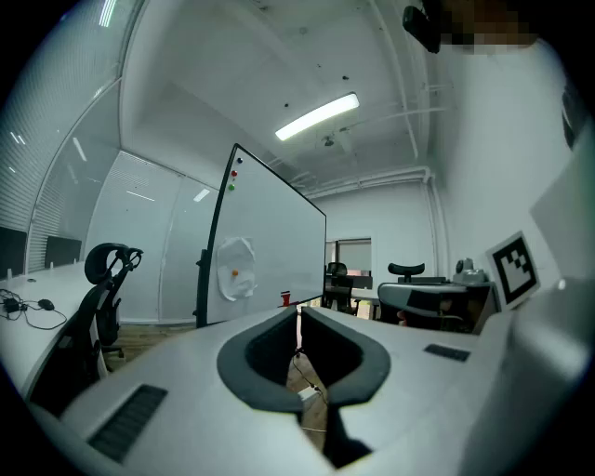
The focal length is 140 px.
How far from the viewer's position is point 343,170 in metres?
3.062

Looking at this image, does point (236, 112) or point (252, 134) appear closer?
point (236, 112)

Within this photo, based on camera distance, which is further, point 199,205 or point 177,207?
point 199,205

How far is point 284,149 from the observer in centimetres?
286.4

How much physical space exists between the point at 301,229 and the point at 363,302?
6.646ft

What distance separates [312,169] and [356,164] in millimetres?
1102

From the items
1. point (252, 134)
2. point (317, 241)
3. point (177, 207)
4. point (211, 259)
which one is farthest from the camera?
point (252, 134)

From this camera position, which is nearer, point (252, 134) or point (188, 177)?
point (188, 177)

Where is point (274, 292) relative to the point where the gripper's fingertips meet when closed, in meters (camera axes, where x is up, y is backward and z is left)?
(-0.283, -0.717, 0.148)

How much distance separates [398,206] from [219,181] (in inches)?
136.29

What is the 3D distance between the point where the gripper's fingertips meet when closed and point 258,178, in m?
0.813

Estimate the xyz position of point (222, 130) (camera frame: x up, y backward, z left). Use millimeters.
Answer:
(2211, -2268, 1536)

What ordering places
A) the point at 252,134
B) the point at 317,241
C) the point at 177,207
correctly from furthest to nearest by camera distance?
the point at 252,134 → the point at 177,207 → the point at 317,241

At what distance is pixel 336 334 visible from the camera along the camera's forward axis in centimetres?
6.8

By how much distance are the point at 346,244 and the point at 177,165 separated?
353.8cm

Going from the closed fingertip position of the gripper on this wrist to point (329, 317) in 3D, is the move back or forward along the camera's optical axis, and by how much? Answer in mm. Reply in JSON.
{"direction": "back", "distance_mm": 27}

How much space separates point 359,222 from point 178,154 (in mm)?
3603

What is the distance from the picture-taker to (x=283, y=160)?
310.1cm

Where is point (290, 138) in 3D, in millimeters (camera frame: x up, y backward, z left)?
(2083, -2561, 144)

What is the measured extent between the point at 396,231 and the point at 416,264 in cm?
68.9

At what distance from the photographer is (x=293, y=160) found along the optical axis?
3.140 m

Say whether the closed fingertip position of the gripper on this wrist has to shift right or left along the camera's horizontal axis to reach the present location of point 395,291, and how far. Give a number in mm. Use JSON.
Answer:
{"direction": "right", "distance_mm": 110}

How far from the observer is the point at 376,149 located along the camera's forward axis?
2.507m

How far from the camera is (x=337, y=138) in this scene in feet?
7.675

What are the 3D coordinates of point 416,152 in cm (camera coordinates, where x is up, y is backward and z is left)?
(144.0, -173.3, -200.2)

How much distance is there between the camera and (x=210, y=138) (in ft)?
6.917

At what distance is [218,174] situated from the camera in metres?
2.359
